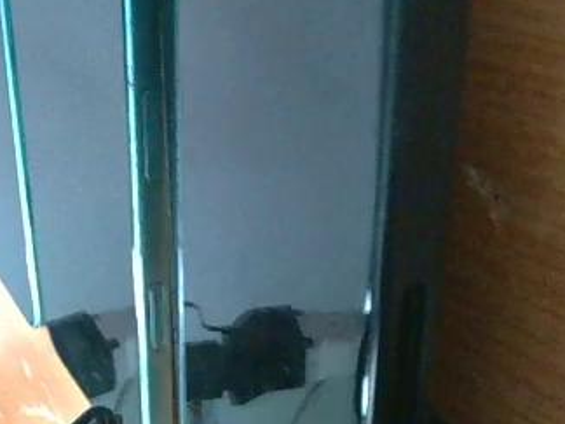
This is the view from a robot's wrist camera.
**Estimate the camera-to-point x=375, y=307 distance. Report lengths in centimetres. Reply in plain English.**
Approximately 7.2 centimetres.

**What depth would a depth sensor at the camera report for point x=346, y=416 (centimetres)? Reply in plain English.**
It's 8.1 centimetres away.

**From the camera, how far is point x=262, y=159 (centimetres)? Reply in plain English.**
Estimated at 8.7 centimetres.

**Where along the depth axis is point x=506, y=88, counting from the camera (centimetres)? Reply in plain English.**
The camera is 7.3 centimetres from point x=506, y=88.

